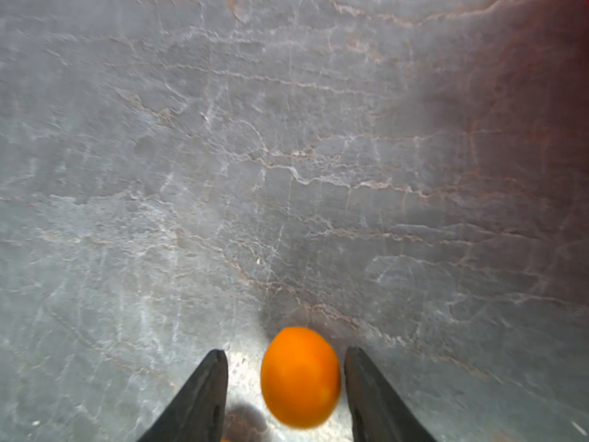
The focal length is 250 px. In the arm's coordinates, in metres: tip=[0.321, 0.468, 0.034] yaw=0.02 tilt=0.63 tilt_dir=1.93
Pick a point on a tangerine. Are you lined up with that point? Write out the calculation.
Tangerine: pixel (300, 376)
Where the gripper would land, going straight down: (286, 361)
Error right in the image ≈ 0.006 m
Error up in the image ≈ -0.002 m
Image right, in the arm's axes = (cos(yaw), sin(yaw)) = (cos(0.02), sin(0.02)) = (1.000, 0.020)
Image up, in the arm's axes = (-sin(yaw), cos(yaw)) = (-0.020, 1.000)
Move = error right · image right + error up · image up = 0.006 · (1.000, 0.020) + (-0.002) · (-0.020, 1.000) = (0.006, -0.002) m
New position = tip + move = (0.321, 0.468) + (0.006, -0.002) = (0.327, 0.466) m
Length of the move = √(0.006² + (-0.002)²) = 0.006 m
Lined up (within 0.02 m)? 0.006 < 0.02, so yes
